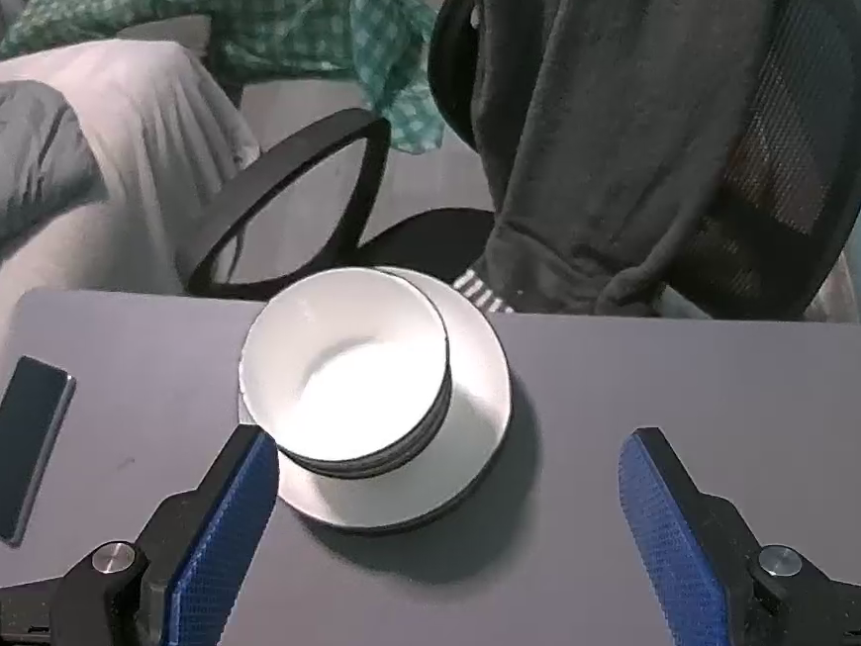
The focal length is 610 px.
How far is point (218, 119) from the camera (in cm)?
122.6
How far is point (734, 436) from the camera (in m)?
0.366
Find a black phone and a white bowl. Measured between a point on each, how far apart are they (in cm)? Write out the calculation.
Black phone: pixel (38, 392), depth ≈ 40.5 cm
White bowl: pixel (345, 378), depth ≈ 29.0 cm
Offset in the image plane ≈ 28.6 cm
Depth offset = 40.5 − 29.0 = 11.5 cm
Straight-line distance = √(offset in the image plane² + depth offset²) = √(28.6² + 11.5²) = 30.8 cm
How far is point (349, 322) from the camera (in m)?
0.305
